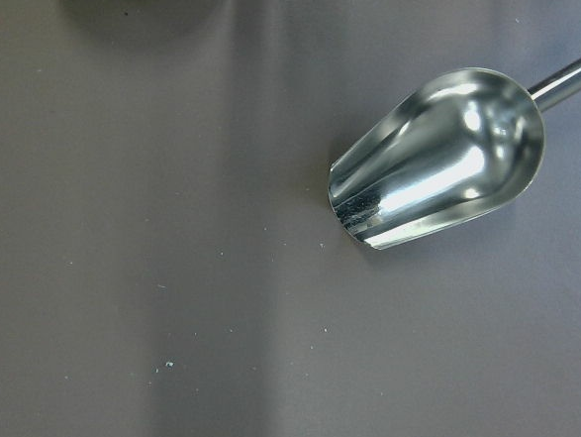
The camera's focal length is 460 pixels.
- the point at [312, 44] depth estimate: 350 mm
- estimated depth of the point at [267, 315]: 343 mm
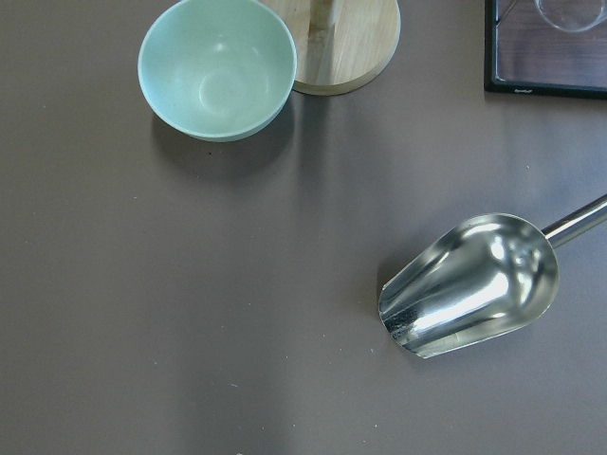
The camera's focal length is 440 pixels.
- the point at [400, 98] depth estimate: 426 mm
- estimated depth of the point at [366, 205]: 409 mm
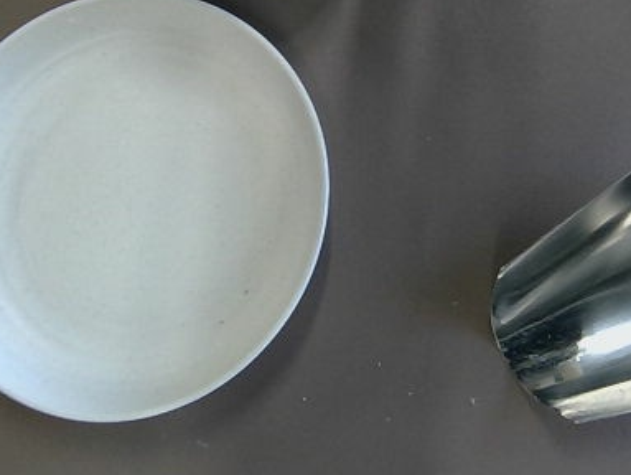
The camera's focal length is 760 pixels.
- the point at [579, 172] depth estimate: 345 mm
- estimated depth of the point at [99, 236]: 377 mm
